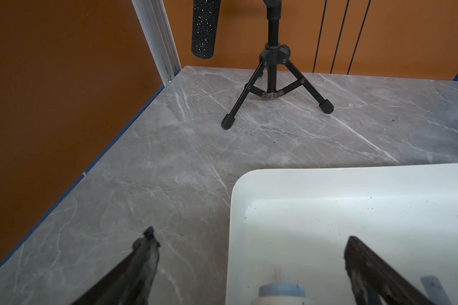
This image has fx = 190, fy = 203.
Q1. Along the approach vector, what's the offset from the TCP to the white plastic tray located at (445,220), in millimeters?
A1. 70 millimeters from the fingertips.

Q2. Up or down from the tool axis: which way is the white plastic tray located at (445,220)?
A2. You'd move down.

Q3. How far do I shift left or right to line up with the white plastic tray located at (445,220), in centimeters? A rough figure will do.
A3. Best guess: 19 centimeters right.

